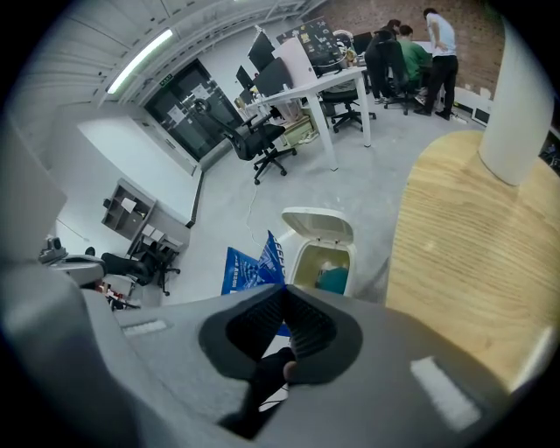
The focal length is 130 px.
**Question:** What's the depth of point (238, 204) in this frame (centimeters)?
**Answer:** That's 161 centimeters.

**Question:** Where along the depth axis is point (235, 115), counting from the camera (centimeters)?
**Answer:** The depth is 309 centimeters.

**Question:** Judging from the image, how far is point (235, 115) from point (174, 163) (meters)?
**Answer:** That's roughly 2.18 meters.

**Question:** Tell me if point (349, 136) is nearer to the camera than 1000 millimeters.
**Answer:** No

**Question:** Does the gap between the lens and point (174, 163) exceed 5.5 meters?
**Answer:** No

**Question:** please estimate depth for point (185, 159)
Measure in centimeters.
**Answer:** It's 292 centimeters away.

